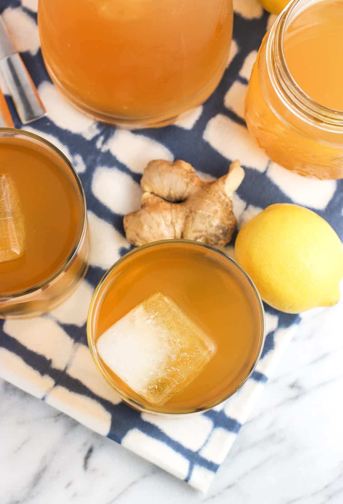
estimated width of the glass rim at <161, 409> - 83 millimeters
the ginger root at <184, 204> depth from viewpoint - 393 millimeters
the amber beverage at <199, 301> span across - 83 millimeters
